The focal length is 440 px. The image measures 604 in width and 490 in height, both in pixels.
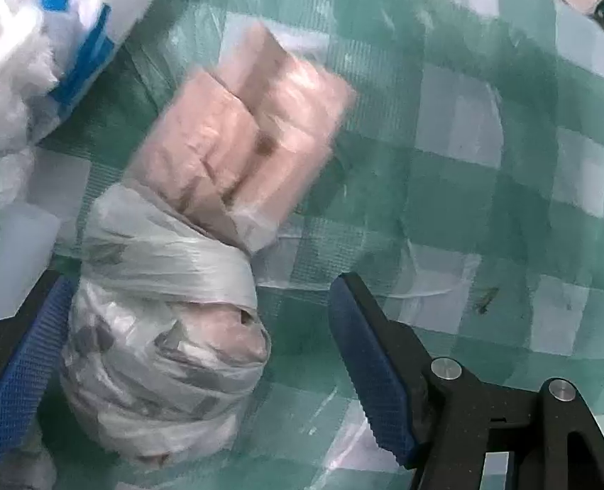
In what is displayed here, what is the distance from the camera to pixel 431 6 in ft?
0.441

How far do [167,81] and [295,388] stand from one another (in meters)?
0.110

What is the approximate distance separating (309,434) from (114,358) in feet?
0.282

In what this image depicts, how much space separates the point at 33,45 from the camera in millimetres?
82

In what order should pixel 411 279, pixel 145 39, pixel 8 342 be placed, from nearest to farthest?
pixel 8 342
pixel 145 39
pixel 411 279

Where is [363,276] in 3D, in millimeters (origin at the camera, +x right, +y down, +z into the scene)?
(20, 11, 143)

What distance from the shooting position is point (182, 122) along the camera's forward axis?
0.094 meters

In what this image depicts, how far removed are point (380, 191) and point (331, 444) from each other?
0.092 metres

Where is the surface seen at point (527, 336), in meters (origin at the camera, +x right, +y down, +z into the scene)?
(0.092, 0.039, 0.157)

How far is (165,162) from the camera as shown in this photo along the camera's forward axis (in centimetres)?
9.3

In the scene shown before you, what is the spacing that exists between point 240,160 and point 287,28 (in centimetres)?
6.0

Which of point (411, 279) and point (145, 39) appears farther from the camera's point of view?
point (411, 279)

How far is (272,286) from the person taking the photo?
139 mm

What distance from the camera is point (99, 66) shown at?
10.8 cm

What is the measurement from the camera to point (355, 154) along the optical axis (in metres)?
0.137

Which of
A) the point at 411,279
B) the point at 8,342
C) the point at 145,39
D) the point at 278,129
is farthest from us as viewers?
the point at 411,279

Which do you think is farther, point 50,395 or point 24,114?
point 50,395

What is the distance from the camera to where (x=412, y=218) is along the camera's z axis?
5.62 inches

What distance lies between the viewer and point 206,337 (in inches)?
3.56

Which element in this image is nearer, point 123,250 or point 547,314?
point 123,250

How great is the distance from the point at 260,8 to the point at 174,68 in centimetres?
3.5

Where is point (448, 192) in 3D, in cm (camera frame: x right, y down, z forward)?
(5.1, -1.6, 14.4)

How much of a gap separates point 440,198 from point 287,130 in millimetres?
68
